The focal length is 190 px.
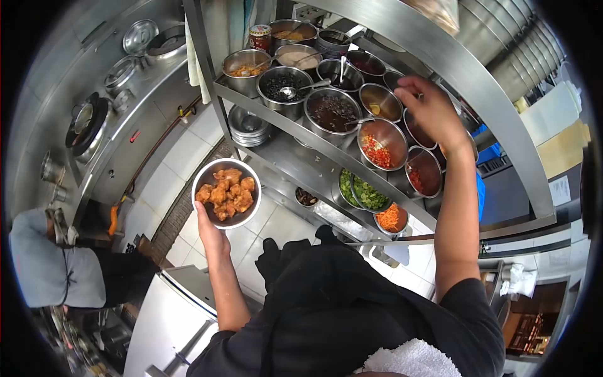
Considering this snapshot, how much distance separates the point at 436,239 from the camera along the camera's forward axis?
305mm

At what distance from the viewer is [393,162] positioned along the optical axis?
16.71 inches

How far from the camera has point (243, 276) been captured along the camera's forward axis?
1.343m

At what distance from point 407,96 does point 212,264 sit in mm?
508

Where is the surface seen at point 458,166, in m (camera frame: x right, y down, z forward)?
(0.230, -0.036, 0.210)

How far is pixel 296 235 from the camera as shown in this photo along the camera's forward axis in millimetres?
1406

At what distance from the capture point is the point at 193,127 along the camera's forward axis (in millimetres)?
1582

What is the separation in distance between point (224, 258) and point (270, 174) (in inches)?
29.39

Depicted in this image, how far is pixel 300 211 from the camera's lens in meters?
1.316

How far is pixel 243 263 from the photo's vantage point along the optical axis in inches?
53.95

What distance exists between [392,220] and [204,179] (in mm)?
685

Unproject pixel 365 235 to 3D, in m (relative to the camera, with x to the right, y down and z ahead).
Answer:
(0.349, 0.237, 0.975)

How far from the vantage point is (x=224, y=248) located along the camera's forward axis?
41.4cm

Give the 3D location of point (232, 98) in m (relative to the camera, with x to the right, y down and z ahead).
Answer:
(-0.169, -0.229, 0.422)

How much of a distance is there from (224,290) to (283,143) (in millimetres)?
587

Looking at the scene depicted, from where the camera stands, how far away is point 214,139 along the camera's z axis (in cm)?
159.4
